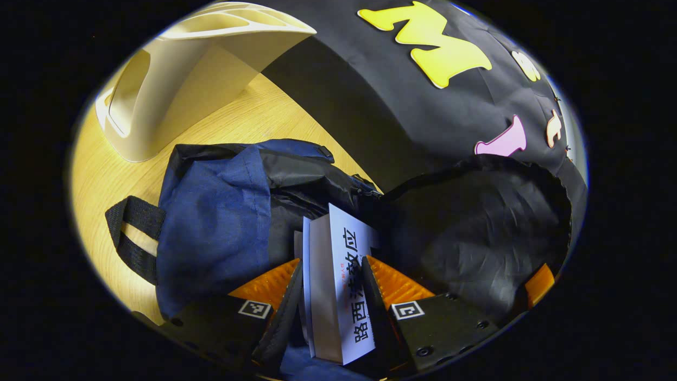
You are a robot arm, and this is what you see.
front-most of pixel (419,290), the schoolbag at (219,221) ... Pixel (419,290).
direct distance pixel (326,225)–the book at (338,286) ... 57 millimetres.
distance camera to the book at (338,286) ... 107 millimetres.
